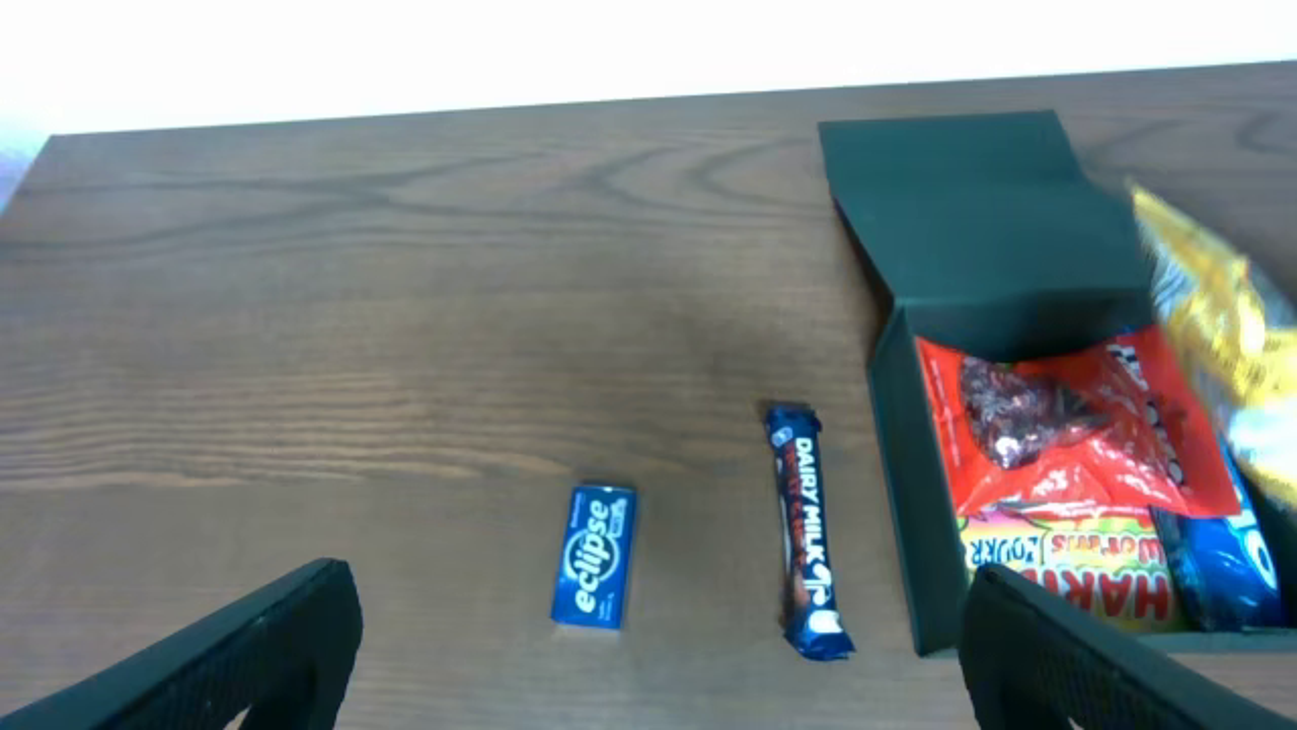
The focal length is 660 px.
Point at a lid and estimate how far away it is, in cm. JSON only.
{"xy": [979, 215], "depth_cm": 46.3}
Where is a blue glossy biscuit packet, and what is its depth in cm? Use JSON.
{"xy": [813, 625], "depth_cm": 34.7}
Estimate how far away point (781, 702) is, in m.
0.354
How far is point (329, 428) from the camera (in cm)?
45.0
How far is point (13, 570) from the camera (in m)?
0.416
